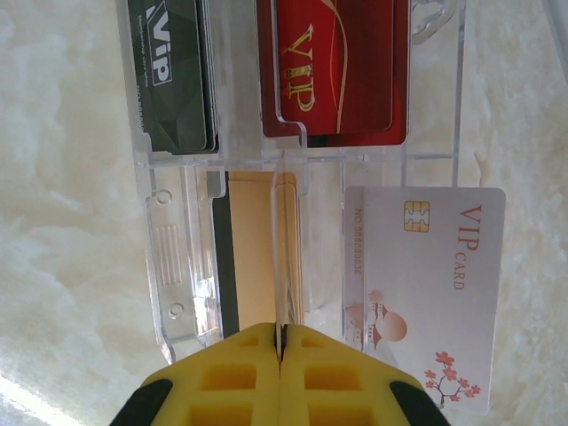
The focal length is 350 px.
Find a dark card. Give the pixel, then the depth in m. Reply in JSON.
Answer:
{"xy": [174, 75], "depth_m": 0.131}

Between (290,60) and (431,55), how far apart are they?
0.151 meters

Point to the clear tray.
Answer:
[178, 266]

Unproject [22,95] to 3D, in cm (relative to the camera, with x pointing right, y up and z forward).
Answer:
(-11.0, 5.2, 14.9)

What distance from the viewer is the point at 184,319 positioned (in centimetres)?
19.3

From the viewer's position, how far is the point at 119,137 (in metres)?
0.166

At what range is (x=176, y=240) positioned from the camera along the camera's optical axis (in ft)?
0.603

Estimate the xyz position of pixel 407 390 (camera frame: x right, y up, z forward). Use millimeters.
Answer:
(23, -30, 60)

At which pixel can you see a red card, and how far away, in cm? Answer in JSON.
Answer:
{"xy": [333, 71], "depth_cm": 11.6}

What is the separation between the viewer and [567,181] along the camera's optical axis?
1.004 feet

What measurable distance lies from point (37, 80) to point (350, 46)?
0.438 ft

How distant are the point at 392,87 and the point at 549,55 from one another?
25.5cm

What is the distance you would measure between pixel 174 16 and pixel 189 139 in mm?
45

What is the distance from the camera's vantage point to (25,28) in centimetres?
14.6

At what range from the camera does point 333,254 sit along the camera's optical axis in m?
0.223

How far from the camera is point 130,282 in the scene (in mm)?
179

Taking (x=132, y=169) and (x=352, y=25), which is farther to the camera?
(x=132, y=169)

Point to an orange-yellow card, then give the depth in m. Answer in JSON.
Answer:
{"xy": [252, 248], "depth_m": 0.128}

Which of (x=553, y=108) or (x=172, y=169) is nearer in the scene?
(x=172, y=169)

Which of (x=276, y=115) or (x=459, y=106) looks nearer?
(x=276, y=115)

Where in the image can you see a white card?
[426, 284]

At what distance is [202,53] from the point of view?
0.122m
